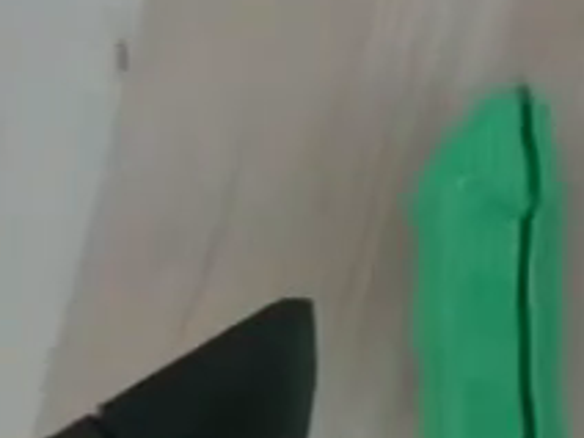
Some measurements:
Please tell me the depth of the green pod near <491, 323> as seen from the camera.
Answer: about 17.9 centimetres
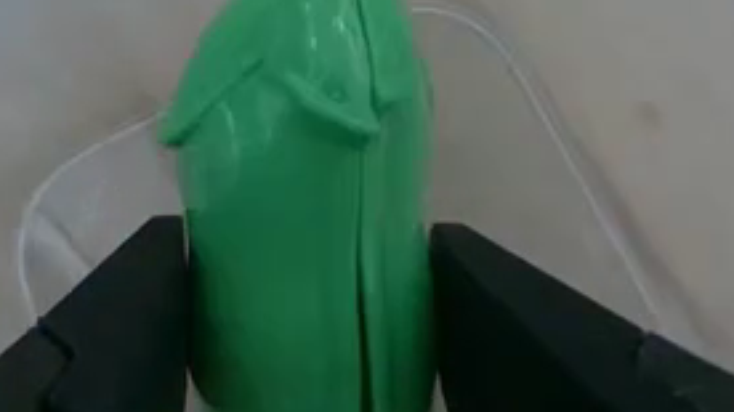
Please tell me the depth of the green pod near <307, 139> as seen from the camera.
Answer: about 8.9 centimetres
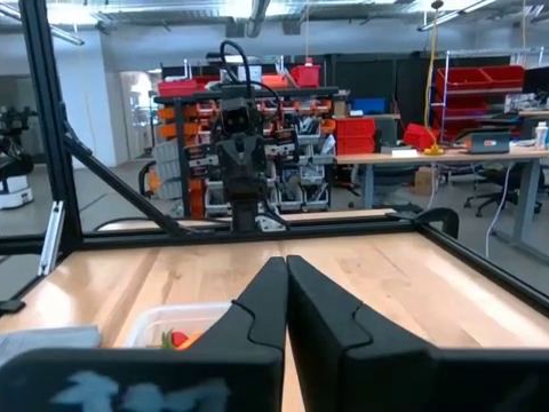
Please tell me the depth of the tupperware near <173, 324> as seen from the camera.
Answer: about 42.0 centimetres
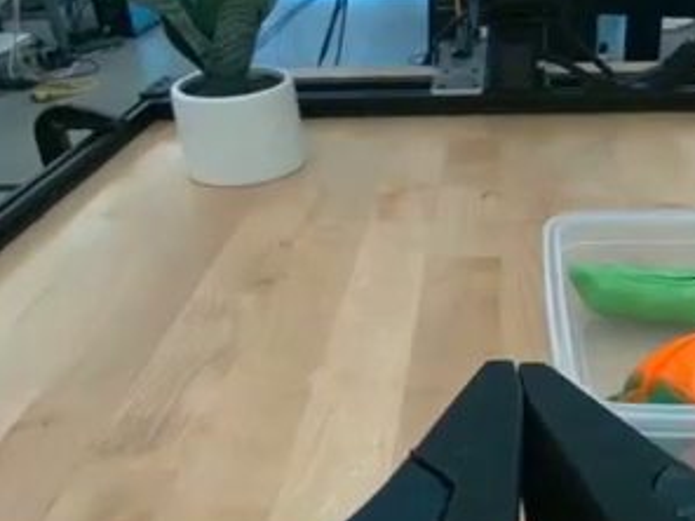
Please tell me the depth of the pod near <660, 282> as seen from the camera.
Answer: about 38.4 centimetres
